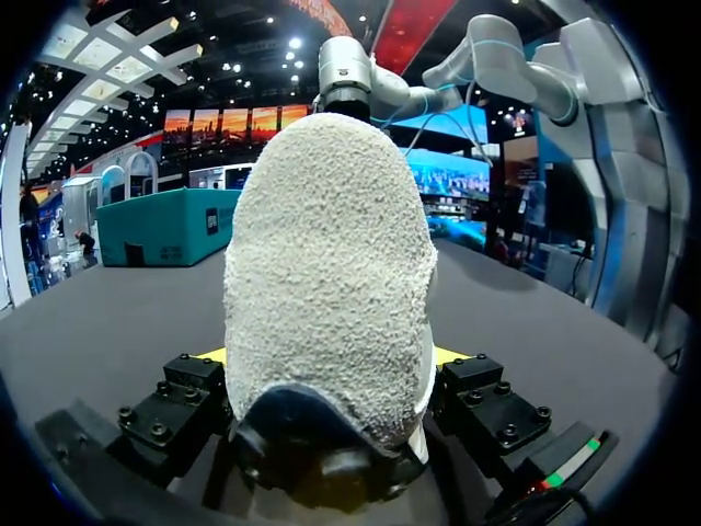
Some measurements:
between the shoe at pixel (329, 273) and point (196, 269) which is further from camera I think point (196, 269).
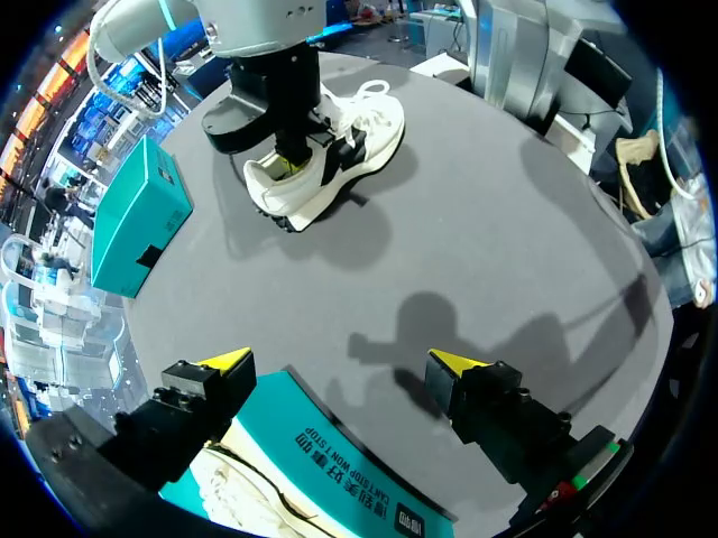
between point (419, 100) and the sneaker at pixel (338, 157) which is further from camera I think point (419, 100).
